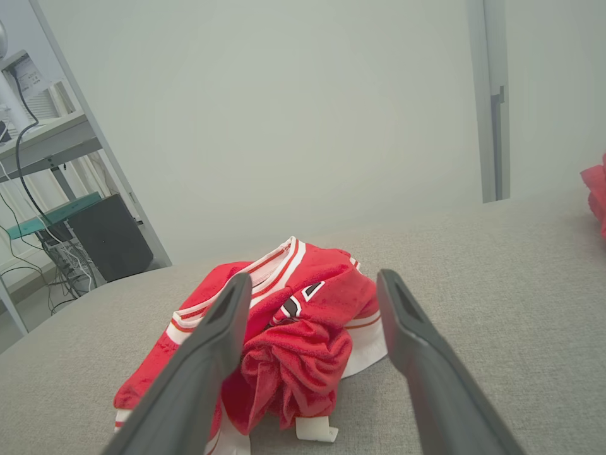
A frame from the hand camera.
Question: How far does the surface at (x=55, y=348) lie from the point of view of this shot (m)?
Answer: 0.438 m

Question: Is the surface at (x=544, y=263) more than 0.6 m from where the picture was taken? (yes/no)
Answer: No

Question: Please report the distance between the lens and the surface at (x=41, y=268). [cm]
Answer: 219.7 cm

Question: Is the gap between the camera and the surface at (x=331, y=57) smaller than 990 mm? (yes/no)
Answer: Yes

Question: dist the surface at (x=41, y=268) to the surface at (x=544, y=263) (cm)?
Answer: 283.4 cm

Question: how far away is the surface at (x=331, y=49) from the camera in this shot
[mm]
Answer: 700 mm

